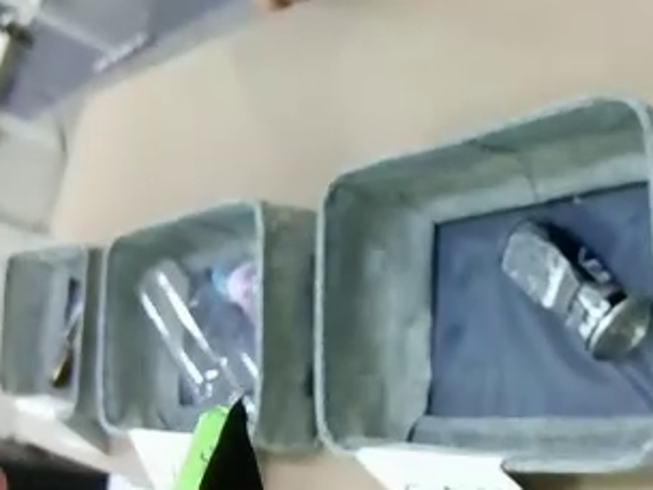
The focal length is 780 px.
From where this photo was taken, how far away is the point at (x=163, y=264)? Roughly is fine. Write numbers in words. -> Ninety-one centimetres.
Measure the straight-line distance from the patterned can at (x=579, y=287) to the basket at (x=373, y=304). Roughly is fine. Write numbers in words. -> Twenty centimetres.
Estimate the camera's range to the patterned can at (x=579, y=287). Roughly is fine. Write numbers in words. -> Forty-nine centimetres.
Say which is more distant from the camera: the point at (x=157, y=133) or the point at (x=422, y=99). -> The point at (x=157, y=133).
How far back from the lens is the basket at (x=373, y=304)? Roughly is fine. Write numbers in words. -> Sixty-four centimetres.
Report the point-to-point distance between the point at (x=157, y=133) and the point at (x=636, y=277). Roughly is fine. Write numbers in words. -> Seventy-eight centimetres.
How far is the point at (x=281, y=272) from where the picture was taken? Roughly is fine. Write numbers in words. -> Sixty-eight centimetres.
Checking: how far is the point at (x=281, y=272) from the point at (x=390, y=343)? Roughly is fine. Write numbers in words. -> Twelve centimetres.
